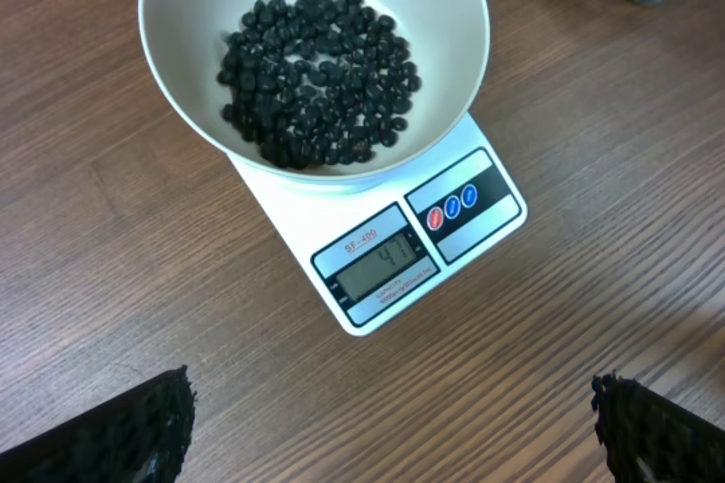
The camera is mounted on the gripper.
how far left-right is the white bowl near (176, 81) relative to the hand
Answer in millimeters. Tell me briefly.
About 110 millimeters left, I think.

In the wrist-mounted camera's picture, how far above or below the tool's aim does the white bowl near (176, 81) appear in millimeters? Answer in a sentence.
Nudge it 50 millimeters up.

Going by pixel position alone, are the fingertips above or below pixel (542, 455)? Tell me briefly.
In the photo, the fingertips are above pixel (542, 455).

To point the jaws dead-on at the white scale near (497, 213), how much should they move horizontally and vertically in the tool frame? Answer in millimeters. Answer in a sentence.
Move 64 millimeters right and 43 millimeters down.

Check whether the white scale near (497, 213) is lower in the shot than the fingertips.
No.

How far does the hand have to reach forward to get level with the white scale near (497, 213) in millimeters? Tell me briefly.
208 millimeters from the fingertips.

